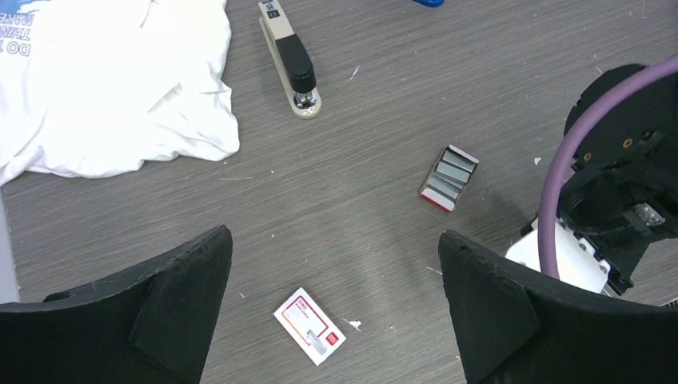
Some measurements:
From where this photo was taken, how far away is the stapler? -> approximately 0.352 meters
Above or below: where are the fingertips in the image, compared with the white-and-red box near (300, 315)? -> above
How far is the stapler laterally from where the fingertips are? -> 0.044 meters left
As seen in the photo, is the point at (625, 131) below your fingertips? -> no
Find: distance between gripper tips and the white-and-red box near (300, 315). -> approximately 0.224 meters
